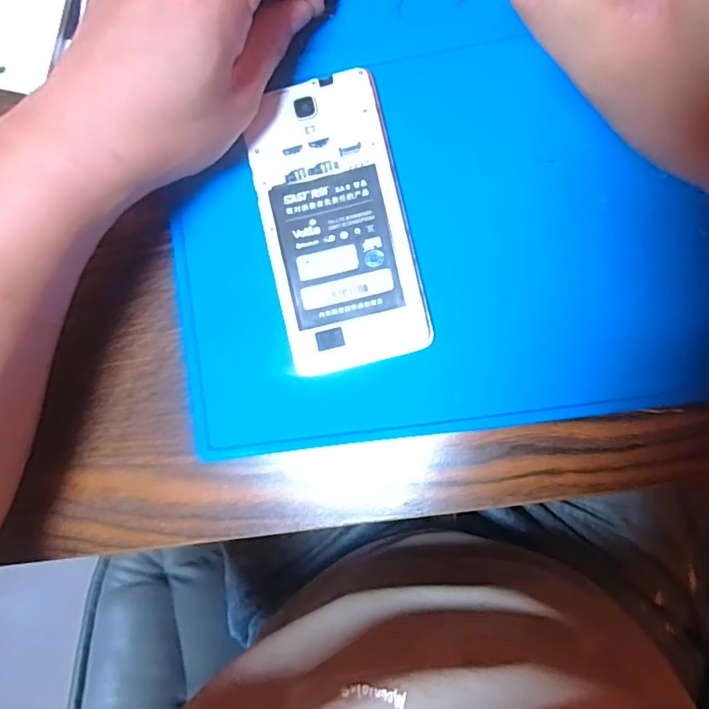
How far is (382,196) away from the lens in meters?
0.257

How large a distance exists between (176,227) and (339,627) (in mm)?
262

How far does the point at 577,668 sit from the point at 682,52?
31.1 centimetres

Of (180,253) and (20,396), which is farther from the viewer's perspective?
(180,253)

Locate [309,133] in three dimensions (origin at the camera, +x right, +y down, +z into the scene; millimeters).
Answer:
(-22, -110, 264)

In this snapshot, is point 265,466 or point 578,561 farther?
point 578,561

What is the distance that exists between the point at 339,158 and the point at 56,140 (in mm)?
117

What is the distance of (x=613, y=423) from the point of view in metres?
0.250

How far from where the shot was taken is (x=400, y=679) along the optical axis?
0.294m

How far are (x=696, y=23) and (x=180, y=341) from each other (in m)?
0.259

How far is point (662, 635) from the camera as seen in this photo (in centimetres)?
43.6

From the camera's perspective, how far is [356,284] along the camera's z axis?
268mm

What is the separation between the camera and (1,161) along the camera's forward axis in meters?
0.218

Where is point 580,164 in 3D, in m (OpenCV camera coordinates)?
(0.108, -0.091, 0.239)

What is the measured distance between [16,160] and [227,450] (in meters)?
0.159

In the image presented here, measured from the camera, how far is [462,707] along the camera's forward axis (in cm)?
28.9

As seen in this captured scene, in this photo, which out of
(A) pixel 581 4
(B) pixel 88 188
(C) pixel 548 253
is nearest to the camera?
(A) pixel 581 4

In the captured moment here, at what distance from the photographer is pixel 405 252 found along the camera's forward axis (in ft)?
0.853

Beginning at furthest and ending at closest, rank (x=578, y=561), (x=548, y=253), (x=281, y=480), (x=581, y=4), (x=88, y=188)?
1. (x=578, y=561)
2. (x=281, y=480)
3. (x=548, y=253)
4. (x=88, y=188)
5. (x=581, y=4)

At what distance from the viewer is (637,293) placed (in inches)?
9.46

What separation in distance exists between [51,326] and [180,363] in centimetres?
6.0

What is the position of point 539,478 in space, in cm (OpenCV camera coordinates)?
(9.1, 5.9, 25.9)

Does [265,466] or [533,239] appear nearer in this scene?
[533,239]
